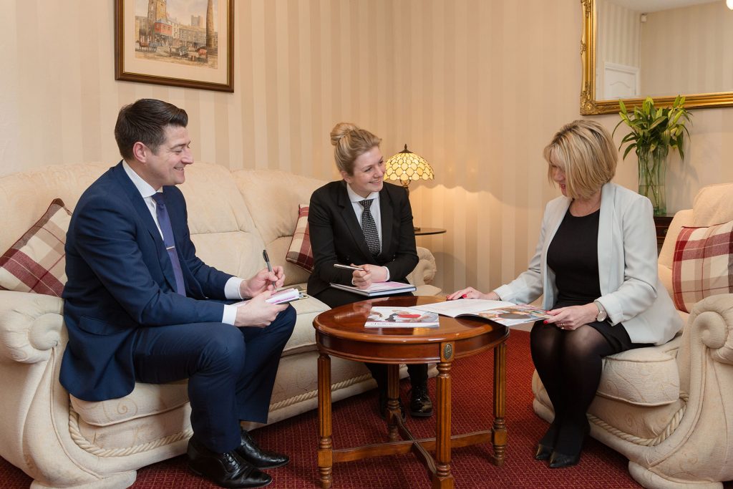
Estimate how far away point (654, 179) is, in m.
3.271
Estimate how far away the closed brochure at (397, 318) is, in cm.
182.0
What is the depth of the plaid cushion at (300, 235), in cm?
302.9
